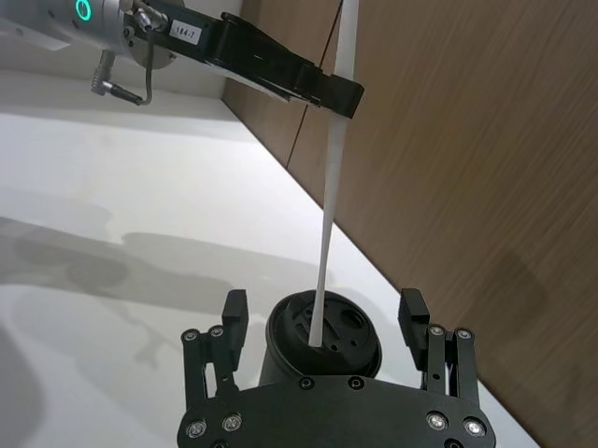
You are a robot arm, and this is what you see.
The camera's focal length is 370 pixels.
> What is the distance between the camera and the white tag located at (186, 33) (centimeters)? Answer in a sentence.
From where the picture was taken, the white tag located at (186, 33) is about 20.6 cm away.
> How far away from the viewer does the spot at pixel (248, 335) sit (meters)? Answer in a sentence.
The z-distance from the camera to the spot at pixel (248, 335) is 0.366 m.
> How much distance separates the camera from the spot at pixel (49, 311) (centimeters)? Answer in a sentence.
The range from the camera to the spot at pixel (49, 311) is 32.1 cm.
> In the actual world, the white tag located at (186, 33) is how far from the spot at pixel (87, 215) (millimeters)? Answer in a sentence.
The estimated distance from the spot at pixel (87, 215) to the white tag located at (186, 33) is 312 mm.
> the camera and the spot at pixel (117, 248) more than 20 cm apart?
Yep.
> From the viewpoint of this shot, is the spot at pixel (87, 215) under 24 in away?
Yep.
